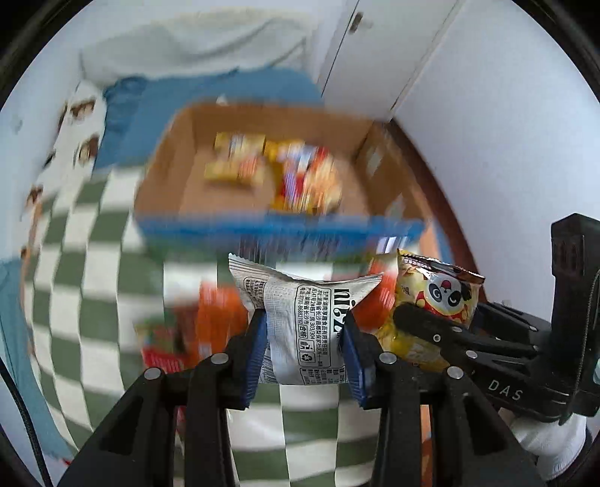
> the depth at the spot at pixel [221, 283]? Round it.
31 cm.
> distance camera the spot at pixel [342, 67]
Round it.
136 cm.
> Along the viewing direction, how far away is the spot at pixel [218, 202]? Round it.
35 cm.
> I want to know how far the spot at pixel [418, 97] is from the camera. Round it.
161 cm.
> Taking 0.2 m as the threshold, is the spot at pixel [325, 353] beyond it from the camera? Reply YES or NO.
NO.
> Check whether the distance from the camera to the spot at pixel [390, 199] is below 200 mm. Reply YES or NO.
NO.
